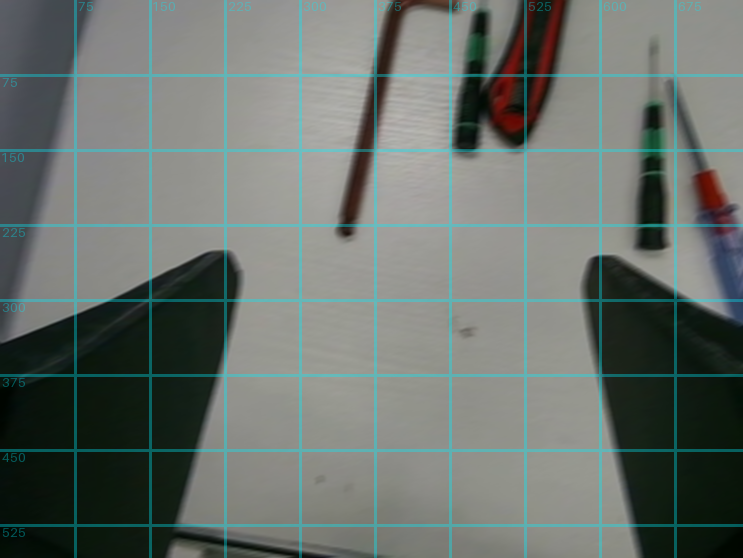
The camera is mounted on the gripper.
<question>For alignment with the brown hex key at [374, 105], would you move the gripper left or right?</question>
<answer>left</answer>
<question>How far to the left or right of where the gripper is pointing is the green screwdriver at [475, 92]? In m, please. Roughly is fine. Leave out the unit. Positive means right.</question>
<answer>0.03</answer>
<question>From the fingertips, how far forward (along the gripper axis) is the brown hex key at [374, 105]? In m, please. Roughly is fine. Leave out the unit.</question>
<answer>0.23</answer>
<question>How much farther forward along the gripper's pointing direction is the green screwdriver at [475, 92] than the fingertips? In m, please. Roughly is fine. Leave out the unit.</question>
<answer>0.24</answer>
